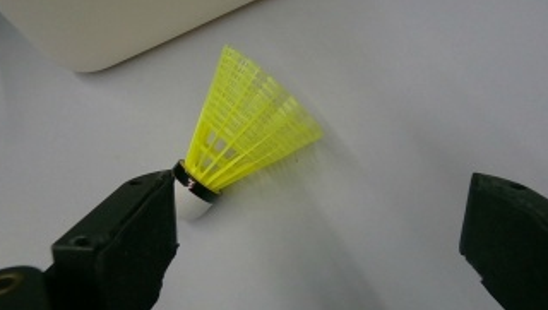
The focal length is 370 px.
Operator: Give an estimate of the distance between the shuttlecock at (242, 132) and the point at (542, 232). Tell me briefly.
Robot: Roughly 11.8 centimeters in a straight line.
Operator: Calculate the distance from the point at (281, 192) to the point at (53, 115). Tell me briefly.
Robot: Roughly 16.1 centimeters.
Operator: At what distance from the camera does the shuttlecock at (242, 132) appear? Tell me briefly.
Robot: Depth: 16.5 centimeters.
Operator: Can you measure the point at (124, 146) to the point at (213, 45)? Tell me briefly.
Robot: ~9.0 centimeters
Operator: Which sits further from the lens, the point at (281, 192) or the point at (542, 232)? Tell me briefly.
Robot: Probably the point at (281, 192).
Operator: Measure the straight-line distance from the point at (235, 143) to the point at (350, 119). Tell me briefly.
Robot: Roughly 7.5 centimeters.
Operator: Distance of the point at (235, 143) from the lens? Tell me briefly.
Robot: Close to 16.8 centimeters.
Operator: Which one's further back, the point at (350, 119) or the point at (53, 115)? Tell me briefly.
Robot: The point at (53, 115) is further.
